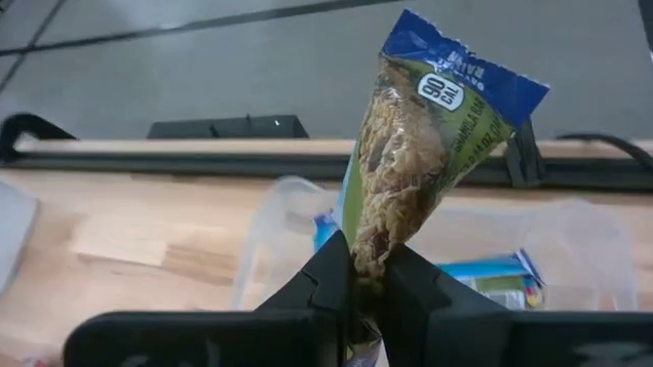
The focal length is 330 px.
Measure the straight-line distance from the spot at (124, 74) to the blue-and-tan granola bar at (429, 144). ~213.7 centimeters
distance from camera to the blue-and-tan granola bar at (429, 144)? ~8.5 centimeters
Which one is more in the foreground, the spot at (344, 121) or the spot at (89, 72)? the spot at (344, 121)
